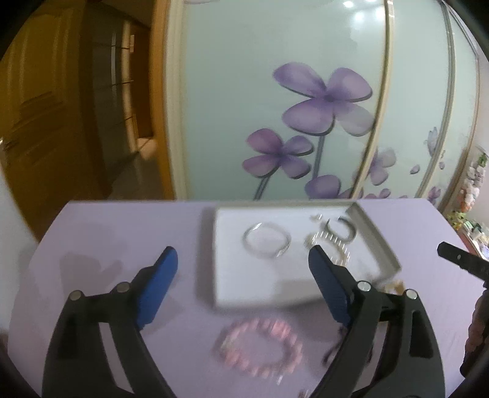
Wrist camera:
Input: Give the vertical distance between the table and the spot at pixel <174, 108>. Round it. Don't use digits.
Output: thirteen centimetres
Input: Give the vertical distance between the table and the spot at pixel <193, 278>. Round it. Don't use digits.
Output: zero centimetres
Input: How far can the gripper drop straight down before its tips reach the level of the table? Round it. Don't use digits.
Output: thirteen centimetres
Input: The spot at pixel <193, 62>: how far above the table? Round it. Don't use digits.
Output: twenty-nine centimetres
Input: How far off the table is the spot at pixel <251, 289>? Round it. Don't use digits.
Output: zero centimetres
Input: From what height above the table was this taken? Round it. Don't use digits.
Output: twenty-three centimetres
